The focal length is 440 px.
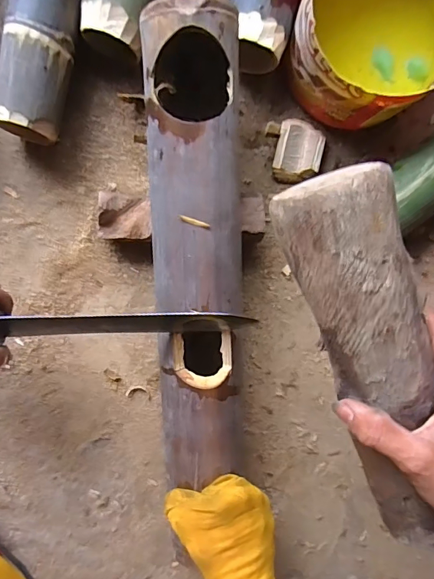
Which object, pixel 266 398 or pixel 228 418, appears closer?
pixel 228 418

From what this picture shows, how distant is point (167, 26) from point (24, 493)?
0.478m

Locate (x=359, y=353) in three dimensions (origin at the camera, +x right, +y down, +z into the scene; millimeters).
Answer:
(85, 41, 268)

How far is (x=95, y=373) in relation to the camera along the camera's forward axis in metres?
0.472

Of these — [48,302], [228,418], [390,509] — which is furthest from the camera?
[48,302]

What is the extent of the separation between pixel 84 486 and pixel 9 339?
0.187 m

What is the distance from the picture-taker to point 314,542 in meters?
0.500

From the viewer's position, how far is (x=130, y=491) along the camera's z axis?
47.5cm

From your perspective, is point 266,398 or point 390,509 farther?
point 266,398

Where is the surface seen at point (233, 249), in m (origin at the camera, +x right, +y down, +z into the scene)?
(0.013, -0.031, 0.393)

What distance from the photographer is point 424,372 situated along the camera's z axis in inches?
10.75

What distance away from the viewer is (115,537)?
1.556 ft

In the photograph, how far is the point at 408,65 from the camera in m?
0.468

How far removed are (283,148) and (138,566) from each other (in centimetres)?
49.6

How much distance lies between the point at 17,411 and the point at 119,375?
0.122 metres

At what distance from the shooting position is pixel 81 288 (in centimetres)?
46.8

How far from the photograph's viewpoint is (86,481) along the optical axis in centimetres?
47.7

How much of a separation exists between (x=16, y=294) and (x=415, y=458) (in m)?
0.400

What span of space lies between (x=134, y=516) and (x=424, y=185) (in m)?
0.459

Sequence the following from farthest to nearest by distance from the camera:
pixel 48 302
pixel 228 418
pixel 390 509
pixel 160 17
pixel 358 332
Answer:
1. pixel 48 302
2. pixel 228 418
3. pixel 160 17
4. pixel 390 509
5. pixel 358 332

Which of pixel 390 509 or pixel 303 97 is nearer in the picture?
pixel 390 509

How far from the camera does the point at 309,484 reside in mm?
503

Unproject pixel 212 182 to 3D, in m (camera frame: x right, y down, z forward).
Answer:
(-0.005, -0.083, 0.372)
